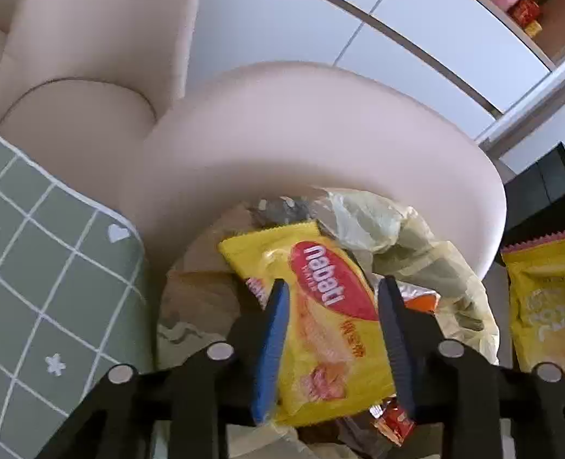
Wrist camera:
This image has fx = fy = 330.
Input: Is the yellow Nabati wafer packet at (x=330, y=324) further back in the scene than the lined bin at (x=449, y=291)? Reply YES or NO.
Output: NO.
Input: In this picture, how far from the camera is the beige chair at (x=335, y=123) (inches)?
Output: 8.6 inches.
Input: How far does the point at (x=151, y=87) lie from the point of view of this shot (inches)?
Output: 25.5 inches.
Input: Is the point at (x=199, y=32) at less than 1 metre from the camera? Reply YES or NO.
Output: YES.
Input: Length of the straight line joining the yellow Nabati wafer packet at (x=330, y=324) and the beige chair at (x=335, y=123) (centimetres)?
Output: 13.2 centimetres.
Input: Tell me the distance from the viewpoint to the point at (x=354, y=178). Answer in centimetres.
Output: 24.2 centimetres.
